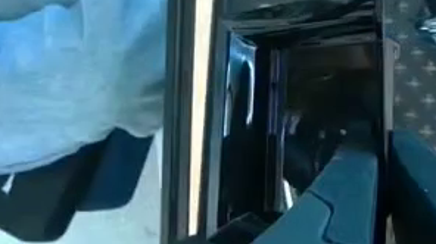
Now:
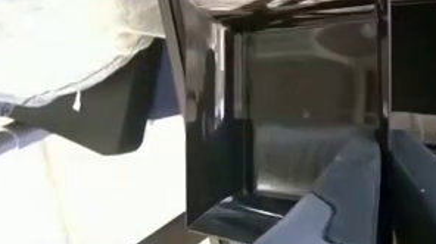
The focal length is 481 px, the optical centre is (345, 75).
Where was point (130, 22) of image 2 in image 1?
[111, 113]
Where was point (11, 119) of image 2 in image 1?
out of view
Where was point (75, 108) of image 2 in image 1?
[5, 189]
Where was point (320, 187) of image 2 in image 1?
on the gripper
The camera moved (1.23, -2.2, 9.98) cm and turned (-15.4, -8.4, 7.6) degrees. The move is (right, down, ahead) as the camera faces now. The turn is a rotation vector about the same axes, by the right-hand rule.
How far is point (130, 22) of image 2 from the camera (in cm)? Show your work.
Match in image 1: (111, 113)
Lens distortion: small
With the camera's turn undone = (111, 113) rotated by (15.4, 8.4, -7.6) degrees = (190, 9)
Parallax in x = 190 − 130 = 60 px
Pixels from centre = 190 − 345 = -155 px
Depth = (focal length × move right − pixels from centre × move ahead) ÷ parallax = (481 × 1.23 − (-155) × 9.98) ÷ 60 = (591.63 − (-1546.9)) ÷ 60 = 2138.53 ÷ 60 = 35.6 cm
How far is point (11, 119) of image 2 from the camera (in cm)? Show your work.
Match in image 1: out of view, so can't triangulate
Estimated depth ≈ 75.2 cm
